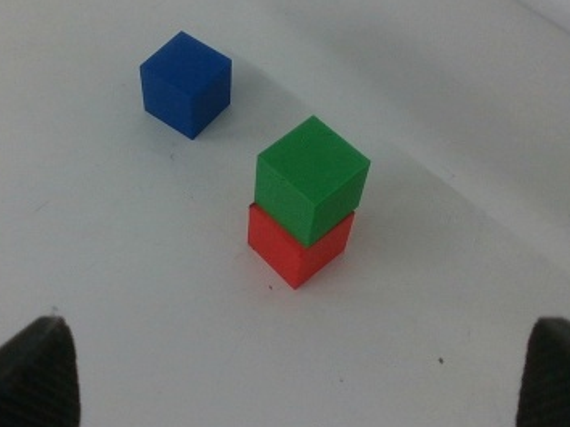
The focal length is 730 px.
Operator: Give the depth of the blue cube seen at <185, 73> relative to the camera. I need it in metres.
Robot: Approximately 0.538 m
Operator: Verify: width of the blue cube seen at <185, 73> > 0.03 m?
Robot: Yes
